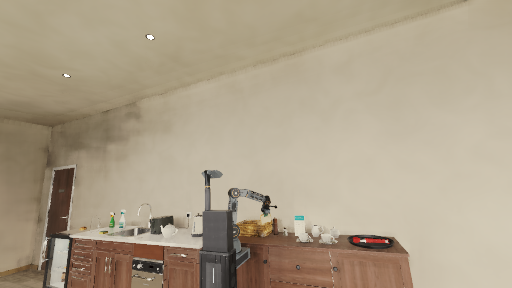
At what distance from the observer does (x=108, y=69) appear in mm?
2616

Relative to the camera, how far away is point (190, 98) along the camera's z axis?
3085mm

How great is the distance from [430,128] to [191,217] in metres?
2.904

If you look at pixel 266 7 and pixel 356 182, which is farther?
pixel 356 182

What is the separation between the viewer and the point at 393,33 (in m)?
2.087

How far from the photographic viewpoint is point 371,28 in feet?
7.089

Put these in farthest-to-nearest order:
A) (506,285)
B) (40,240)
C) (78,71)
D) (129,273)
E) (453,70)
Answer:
1. (40,240)
2. (78,71)
3. (129,273)
4. (453,70)
5. (506,285)

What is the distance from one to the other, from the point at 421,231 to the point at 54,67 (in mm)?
4462

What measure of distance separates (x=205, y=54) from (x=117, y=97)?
2.048 m

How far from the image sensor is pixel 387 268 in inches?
56.58

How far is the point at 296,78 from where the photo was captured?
2.439 metres

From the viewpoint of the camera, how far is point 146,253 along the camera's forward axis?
85.19 inches

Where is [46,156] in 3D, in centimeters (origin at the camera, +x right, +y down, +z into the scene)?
(-483.1, 28.8, 454.2)

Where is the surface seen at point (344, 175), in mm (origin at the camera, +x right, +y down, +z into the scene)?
(923, 329, 2055)

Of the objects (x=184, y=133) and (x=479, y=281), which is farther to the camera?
(x=184, y=133)

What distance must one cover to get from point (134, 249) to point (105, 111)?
2987 mm

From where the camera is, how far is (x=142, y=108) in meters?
3.502

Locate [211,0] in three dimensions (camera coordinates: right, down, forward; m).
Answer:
(-0.390, -1.258, 1.727)

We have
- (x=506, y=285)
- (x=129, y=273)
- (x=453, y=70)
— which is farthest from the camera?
(x=129, y=273)

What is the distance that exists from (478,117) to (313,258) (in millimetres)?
1878

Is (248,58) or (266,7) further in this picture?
(248,58)

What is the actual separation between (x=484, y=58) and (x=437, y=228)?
156.9 centimetres

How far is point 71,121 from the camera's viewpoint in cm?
438.8
